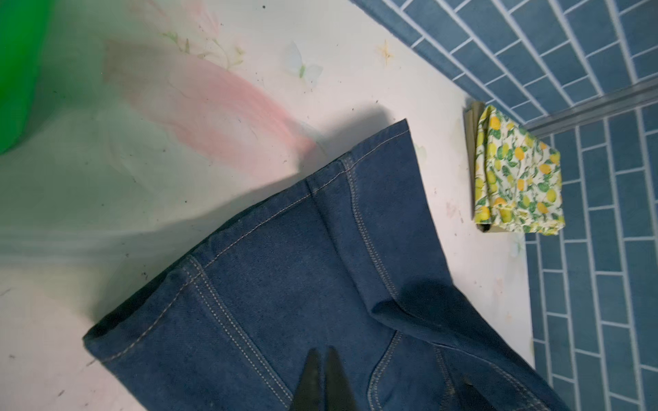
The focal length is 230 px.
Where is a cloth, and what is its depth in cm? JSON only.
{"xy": [517, 197], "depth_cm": 41.1}
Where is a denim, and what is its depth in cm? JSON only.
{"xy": [323, 269], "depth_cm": 21.5}
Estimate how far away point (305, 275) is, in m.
0.20
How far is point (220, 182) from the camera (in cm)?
18.5
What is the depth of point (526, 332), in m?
0.48
